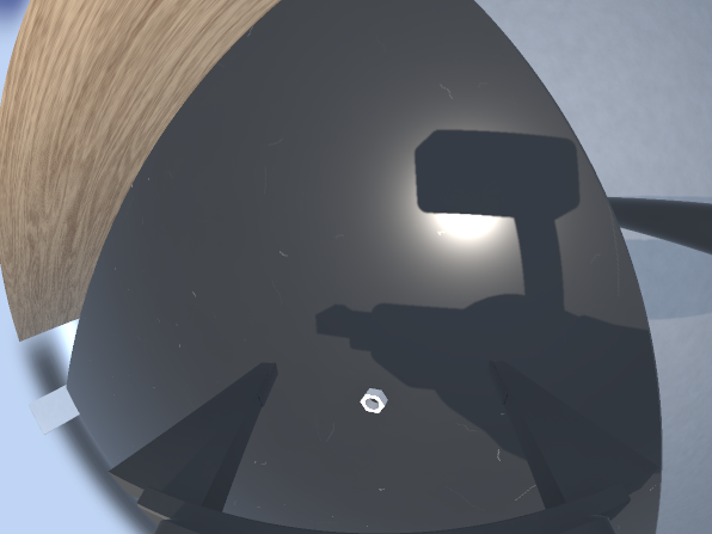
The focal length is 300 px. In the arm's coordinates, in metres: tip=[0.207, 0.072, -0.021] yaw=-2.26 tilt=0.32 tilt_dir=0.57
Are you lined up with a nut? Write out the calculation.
Nut: pixel (372, 404)
Spot straight below the gripper: (416, 311)
Error right in the picture ~ -0.024 m
Error up in the picture ~ -0.062 m
Picture right, in the arm's axes = (cos(yaw), sin(yaw)) = (cos(-2.26), sin(-2.26)) = (-0.636, -0.772)
Picture up, in the arm's axes = (-sin(yaw), cos(yaw)) = (0.772, -0.636)
Move = error right * picture right + error up * picture up = -0.024 * (-0.636, -0.772) + (-0.062) * (0.772, -0.636) = (-0.033, 0.058) m
New position = tip + move = (0.207, 0.072) + (-0.033, 0.058) = (0.174, 0.130) m
Length of the move = sqrt((-0.033)**2 + 0.058**2) = 0.067 m
Lined up (within 0.02 m)? 0.067 >= 0.02, so no
